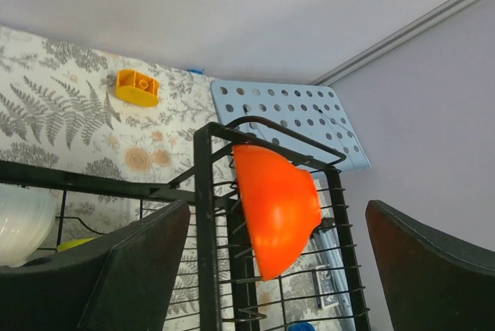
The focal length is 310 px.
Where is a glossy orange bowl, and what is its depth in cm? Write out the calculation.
Location: (276, 186)
Endpoints: (268, 149), (294, 260)
Size in the image = √((294 − 268)² + (260 − 149)²) = 114 px
True size ≈ 8.6 cm
Depth = focal length × true size / size in the image = 310 × 8.6 / 114 = 23.4 cm
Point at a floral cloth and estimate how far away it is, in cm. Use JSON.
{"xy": [60, 125], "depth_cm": 38.6}
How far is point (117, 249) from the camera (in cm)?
8.5
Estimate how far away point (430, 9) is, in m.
0.68
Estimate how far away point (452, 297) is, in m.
0.07
